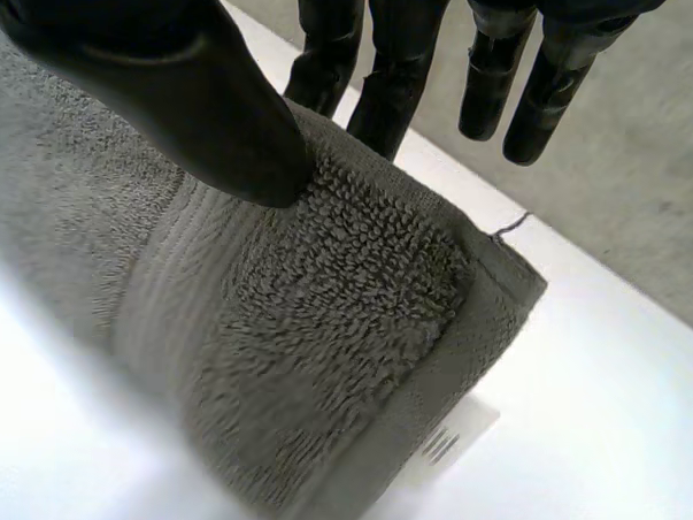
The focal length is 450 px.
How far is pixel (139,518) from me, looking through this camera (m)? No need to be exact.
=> 0.28
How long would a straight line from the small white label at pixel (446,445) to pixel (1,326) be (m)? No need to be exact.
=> 0.36
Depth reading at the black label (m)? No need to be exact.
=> not in this picture
